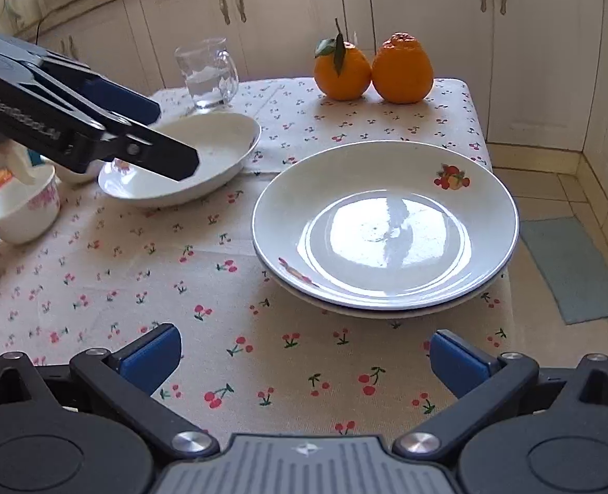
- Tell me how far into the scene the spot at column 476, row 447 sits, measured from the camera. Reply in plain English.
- The estimated depth of the spot at column 476, row 447 from the camera is 0.053 metres.
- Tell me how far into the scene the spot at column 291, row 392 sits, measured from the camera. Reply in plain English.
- The estimated depth of the spot at column 291, row 392 from the camera is 0.209 metres.
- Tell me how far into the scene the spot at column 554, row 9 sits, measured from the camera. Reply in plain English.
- The estimated depth of the spot at column 554, row 9 from the camera is 0.835 metres.
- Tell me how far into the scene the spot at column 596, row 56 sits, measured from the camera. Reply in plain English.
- The estimated depth of the spot at column 596, row 56 from the camera is 0.877 metres.
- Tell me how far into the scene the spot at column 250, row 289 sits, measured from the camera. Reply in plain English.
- The estimated depth of the spot at column 250, row 289 from the camera is 0.274 metres.
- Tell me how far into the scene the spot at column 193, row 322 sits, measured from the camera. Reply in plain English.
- The estimated depth of the spot at column 193, row 322 from the camera is 0.257 metres.
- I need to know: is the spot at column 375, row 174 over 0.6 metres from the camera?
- no
